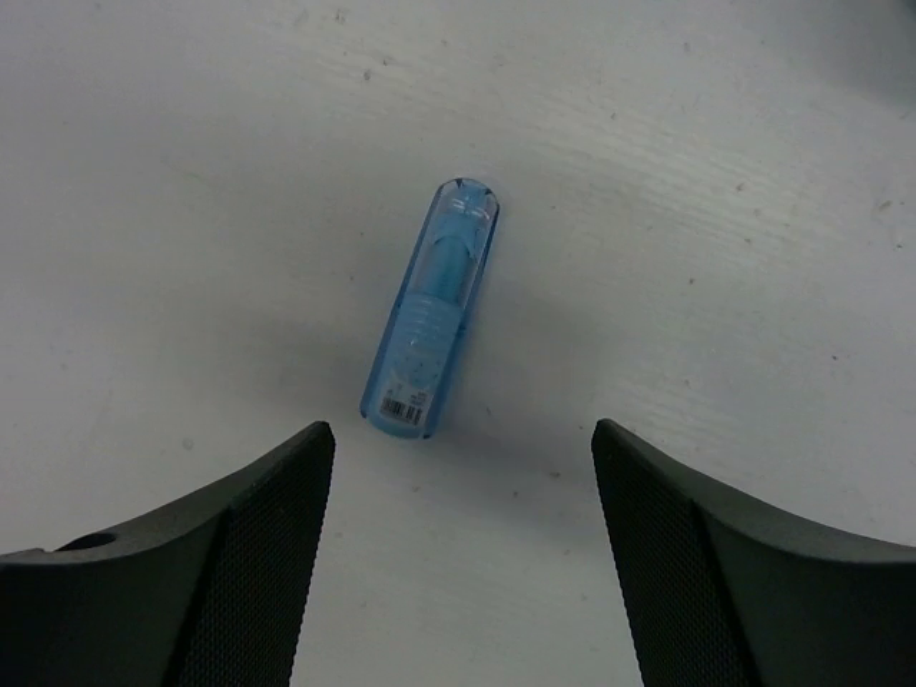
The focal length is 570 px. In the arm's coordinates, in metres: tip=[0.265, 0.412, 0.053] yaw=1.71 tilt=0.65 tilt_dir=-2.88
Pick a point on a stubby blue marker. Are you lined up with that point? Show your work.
Stubby blue marker: at (432, 314)
Going straight down, the gripper lands at: (476, 376)
Offset right in the picture ~ -0.013 m
Offset up in the picture ~ 0.024 m
Picture right, in the arm's axes = (cos(yaw), sin(yaw)) = (cos(1.71), sin(1.71)) = (-0.139, 0.990)
Picture up, in the arm's axes = (-sin(yaw), cos(yaw)) = (-0.990, -0.139)
Move = offset right * picture right + offset up * picture up = -0.013 * (-0.139, 0.990) + 0.024 * (-0.990, -0.139) = (-0.022, -0.016) m
Goal = tip + move = (0.265, 0.412) + (-0.022, -0.016) = (0.243, 0.396) m
Length of the move = sqrt((-0.022)**2 + (-0.016)**2) = 0.027 m
Lined up (within 0.02 m)? 0.027 >= 0.02, so no
